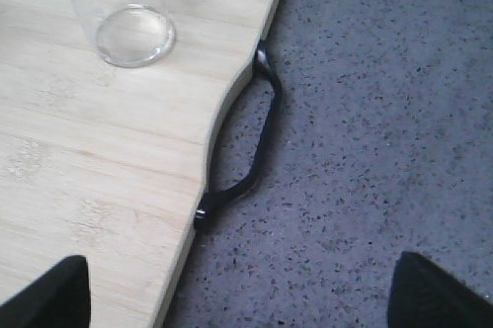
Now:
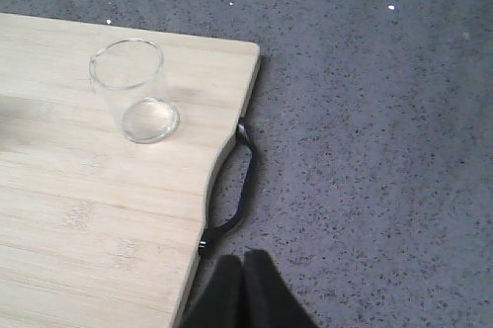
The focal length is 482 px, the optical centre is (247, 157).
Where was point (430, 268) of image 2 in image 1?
out of view
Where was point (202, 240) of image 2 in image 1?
[199, 208]
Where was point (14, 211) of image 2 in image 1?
out of view
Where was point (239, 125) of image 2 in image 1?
[258, 52]
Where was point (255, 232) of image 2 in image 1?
[274, 200]
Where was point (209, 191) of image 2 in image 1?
[213, 139]
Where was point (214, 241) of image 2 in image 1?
[217, 210]
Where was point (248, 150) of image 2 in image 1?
[269, 87]
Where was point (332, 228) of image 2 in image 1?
[383, 201]
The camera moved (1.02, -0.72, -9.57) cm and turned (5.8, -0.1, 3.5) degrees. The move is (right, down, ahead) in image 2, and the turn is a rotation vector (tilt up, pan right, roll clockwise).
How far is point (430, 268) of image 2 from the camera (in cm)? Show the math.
Match in image 1: out of view, so can't triangulate
Depth ≈ 30.5 cm
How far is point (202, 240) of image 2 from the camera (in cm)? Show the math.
Match in image 1: (199, 208)
Lens distortion: small
With the camera's turn undone = (199, 208) rotated by (-5.8, 0.1, -3.5) degrees = (204, 261)
Disparity in y = 261 - 240 = 21 px
Pixels from centre = 261 - 157 = 104 px
Depth = (focal length × move down - pixels from centre × move ahead) / disparity = (482 × (-0.72) - 104 × (-9.57)) / 21 = (-347.04 - (-995.28)) / 21 = 648.24 / 21 = 30.9 cm
